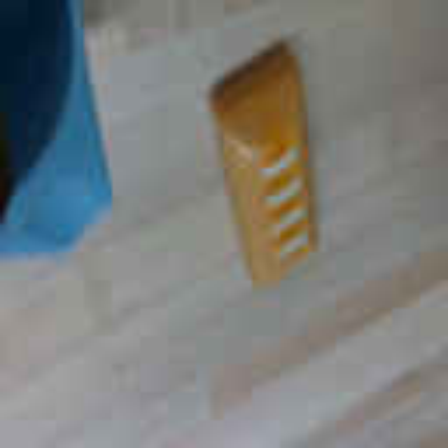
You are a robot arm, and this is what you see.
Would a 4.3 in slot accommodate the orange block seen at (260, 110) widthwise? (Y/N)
Y
